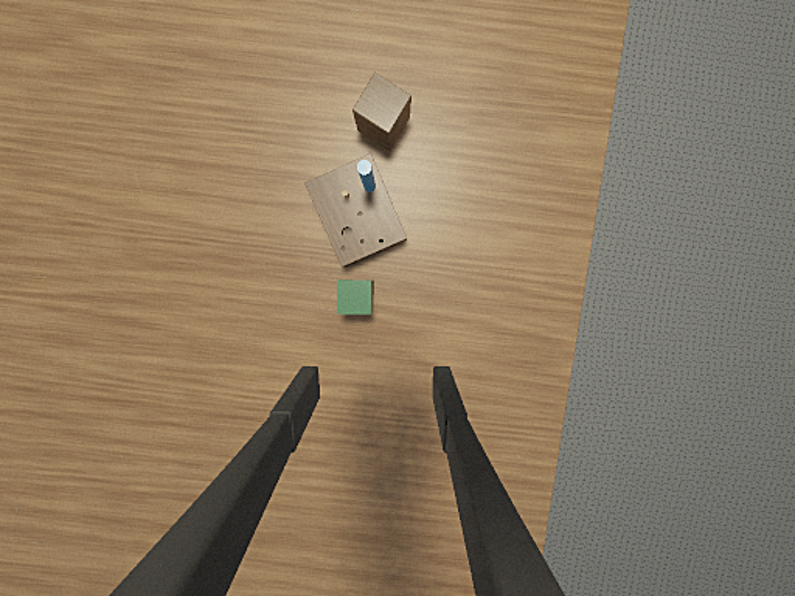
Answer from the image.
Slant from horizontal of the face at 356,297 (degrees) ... 0
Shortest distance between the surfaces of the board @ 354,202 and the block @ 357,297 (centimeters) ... 1.3
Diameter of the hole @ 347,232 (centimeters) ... 1.2
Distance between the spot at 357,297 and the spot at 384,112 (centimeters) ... 17.4
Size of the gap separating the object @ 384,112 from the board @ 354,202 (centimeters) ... 1.7
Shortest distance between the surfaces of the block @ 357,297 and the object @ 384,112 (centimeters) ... 13.8
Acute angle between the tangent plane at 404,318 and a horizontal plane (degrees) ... 0
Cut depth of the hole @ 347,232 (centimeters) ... 0.7
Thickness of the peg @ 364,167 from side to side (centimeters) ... 1.2
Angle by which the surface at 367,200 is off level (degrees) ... 0
